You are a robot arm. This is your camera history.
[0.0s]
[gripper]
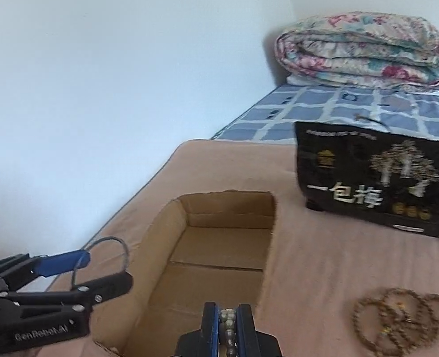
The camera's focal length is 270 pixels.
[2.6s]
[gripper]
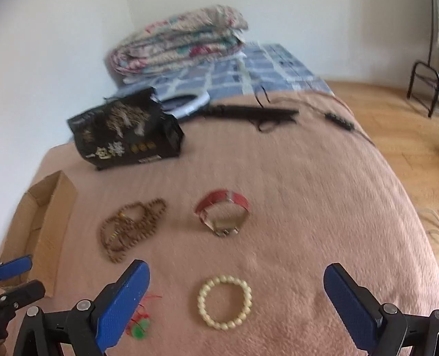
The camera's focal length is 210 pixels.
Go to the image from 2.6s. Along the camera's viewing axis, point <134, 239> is 27.3 cm out.
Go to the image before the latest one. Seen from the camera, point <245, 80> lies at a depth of 97.8 cm.
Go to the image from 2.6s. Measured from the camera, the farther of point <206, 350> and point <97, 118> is point <97, 118>.
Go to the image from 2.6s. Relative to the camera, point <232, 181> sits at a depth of 32.1 cm.
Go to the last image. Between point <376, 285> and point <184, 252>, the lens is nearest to point <376, 285>.
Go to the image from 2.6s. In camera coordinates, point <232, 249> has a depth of 24.1 cm.
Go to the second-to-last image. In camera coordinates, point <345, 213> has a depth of 38.1 cm.
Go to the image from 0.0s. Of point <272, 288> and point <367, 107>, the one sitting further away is point <367, 107>.
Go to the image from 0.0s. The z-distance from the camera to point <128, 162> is 60.3 cm.
